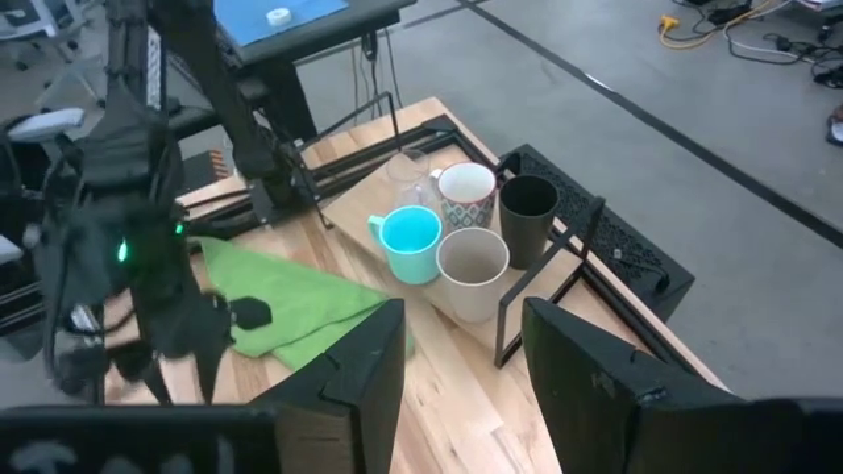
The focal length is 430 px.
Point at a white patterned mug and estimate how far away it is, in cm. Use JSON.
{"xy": [464, 179], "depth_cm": 62.7}
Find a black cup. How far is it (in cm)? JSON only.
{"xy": [528, 191], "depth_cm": 58.7}
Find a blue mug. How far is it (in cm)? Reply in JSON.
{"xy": [405, 231], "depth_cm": 62.5}
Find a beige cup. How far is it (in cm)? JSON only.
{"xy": [472, 256], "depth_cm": 55.9}
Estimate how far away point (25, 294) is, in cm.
75.8
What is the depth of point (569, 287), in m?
0.660
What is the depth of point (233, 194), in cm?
88.5
